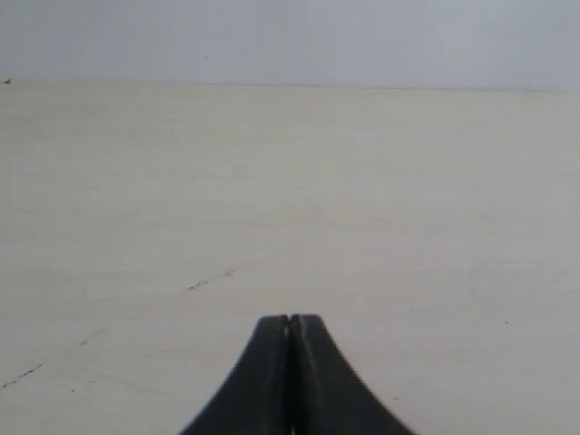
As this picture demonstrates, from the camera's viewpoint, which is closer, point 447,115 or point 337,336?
point 337,336

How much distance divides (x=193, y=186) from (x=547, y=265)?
290 mm

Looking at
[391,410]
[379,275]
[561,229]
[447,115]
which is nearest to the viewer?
[391,410]

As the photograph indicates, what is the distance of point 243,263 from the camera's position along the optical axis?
0.395 meters

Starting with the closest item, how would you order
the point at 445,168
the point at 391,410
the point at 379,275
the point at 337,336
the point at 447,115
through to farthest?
the point at 391,410
the point at 337,336
the point at 379,275
the point at 445,168
the point at 447,115

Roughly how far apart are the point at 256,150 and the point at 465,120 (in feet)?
0.814

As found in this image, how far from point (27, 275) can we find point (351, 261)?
22.8cm

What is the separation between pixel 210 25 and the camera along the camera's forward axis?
2.016ft

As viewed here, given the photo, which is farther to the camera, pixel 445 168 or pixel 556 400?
pixel 445 168

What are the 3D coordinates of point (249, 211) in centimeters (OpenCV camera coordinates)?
(-3.4, -0.5, 44.8)

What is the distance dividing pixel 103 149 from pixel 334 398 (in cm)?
47.8

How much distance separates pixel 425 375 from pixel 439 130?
0.334 m

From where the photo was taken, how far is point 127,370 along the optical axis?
0.315 metres

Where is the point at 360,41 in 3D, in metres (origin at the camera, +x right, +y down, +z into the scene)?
(0.083, -0.207, 0.639)

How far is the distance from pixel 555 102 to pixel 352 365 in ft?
1.645

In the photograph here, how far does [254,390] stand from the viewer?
0.279 ft

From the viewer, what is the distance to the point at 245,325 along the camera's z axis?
0.348m

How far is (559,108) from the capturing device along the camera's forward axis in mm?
655

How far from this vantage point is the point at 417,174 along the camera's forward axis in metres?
0.511

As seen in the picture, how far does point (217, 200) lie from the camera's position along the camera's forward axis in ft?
1.505

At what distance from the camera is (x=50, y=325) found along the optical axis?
1.111 ft

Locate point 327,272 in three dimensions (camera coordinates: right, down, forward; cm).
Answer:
(2.7, 3.9, 39.3)
